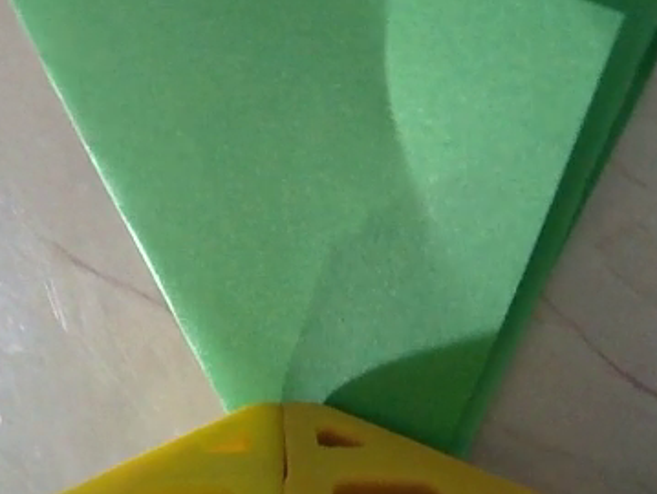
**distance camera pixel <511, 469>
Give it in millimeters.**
approx. 85 mm

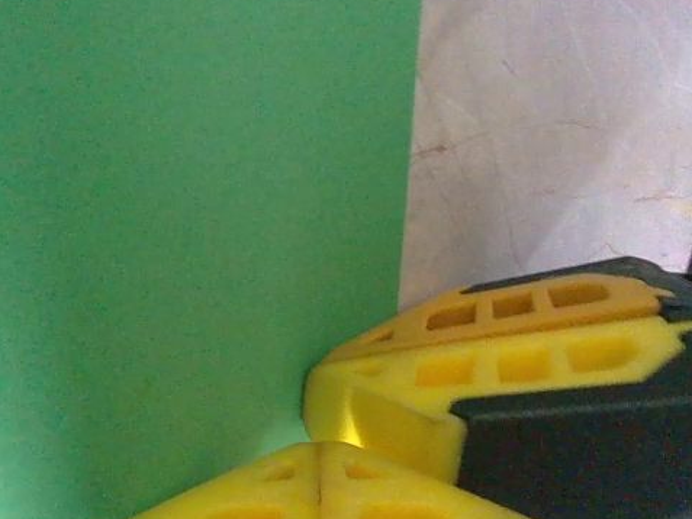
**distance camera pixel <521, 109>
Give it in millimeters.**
approx. 127 mm

